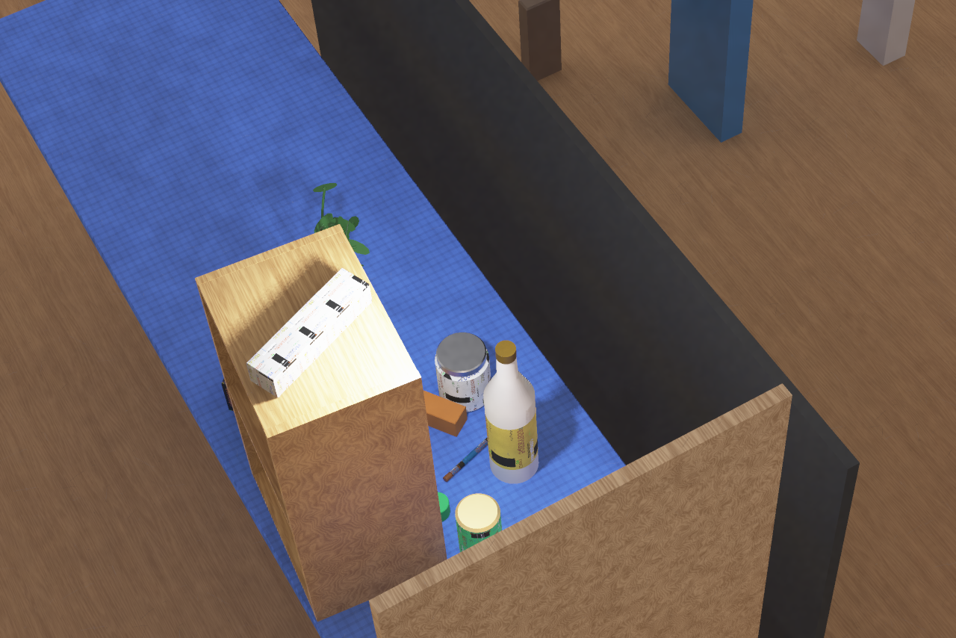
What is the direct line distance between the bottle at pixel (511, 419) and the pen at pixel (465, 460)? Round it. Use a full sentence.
The Euclidean distance from the bottle at pixel (511, 419) to the pen at pixel (465, 460) measures 0.2 metres.
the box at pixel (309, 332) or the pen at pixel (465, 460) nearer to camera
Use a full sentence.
Of the box at pixel (309, 332) and the pen at pixel (465, 460), the shallower in depth is the box.
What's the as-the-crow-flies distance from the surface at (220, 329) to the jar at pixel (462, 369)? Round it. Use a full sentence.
In the real scene, the surface at (220, 329) and the jar at pixel (462, 369) are separated by 0.5 metres, point to point.
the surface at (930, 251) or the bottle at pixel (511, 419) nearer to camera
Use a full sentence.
Comparing the surface at (930, 251) and the bottle at pixel (511, 419), the smaller distance from the camera belongs to the bottle at pixel (511, 419).
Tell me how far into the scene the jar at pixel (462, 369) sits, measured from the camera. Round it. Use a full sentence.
The depth at the jar at pixel (462, 369) is 2.8 metres.
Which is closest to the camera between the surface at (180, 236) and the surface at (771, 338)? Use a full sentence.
Out of the surface at (180, 236) and the surface at (771, 338), closest to the camera is the surface at (180, 236).
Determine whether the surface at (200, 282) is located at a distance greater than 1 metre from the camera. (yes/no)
Yes.
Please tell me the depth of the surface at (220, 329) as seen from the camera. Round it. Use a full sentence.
The estimated depth of the surface at (220, 329) from the camera is 2.4 metres.
